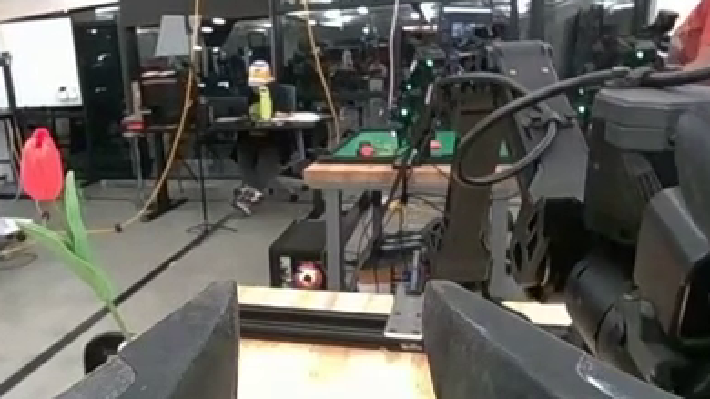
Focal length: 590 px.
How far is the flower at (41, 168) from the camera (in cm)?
42.8
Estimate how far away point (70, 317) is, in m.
3.062
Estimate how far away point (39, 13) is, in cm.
541.3
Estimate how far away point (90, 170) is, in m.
5.522
